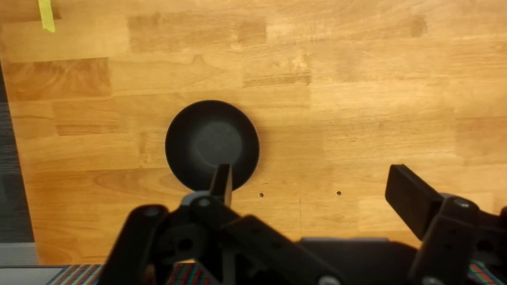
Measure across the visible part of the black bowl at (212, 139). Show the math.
Physical span: about 18.1 cm
Edges: (165, 146), (259, 144)
Apparent span = sqrt((259 - 165)^2 + (146 - 144)^2) = 94 px
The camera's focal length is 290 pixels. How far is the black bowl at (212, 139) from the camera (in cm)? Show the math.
Distance from the camera = focal length * physical span / apparent span = 290 * 18.1 / 94 = 55.8 cm
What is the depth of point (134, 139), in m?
0.609
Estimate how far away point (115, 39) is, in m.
0.577
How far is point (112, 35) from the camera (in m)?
0.576
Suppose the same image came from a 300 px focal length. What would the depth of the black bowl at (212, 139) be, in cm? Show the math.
Distance from the camera = focal length * physical span / apparent span = 300 * 18.1 / 94 = 57.8 cm
